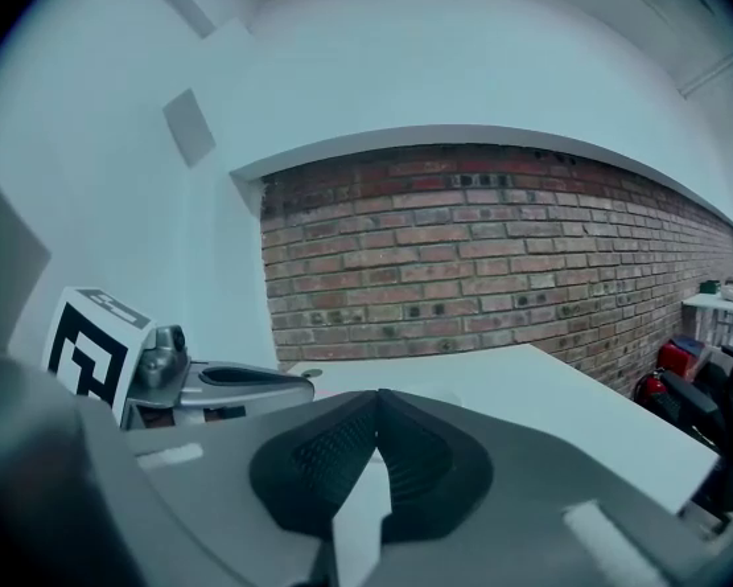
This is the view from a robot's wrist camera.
Depth reading at pixel x=402, y=155? Reply in plain English.
=> Estimated at 58.3 cm.
What depth does the camera see pixel x=293, y=270 at? Reply in plain English.
=> Looks like 66.4 cm.
I'm trying to tell which is farther from the camera, pixel x=296, y=140 or pixel x=311, y=249. Reply in plain English.
=> Pixel x=311, y=249, I'd say.
How far from the camera would you say pixel x=414, y=284 is? Reply in plain English.
=> Around 60.2 cm.
Not the pixel distance, the real one: how far is pixel x=311, y=249 from pixel x=402, y=155? Reply in plain English.
=> Around 43.7 cm.
distance from camera to pixel x=521, y=237? Reply in plain English.
=> 53.5 cm, roughly.
Looking at this photo, what's the depth of pixel x=472, y=232? Reply in plain English.
=> Its depth is about 56.3 cm.
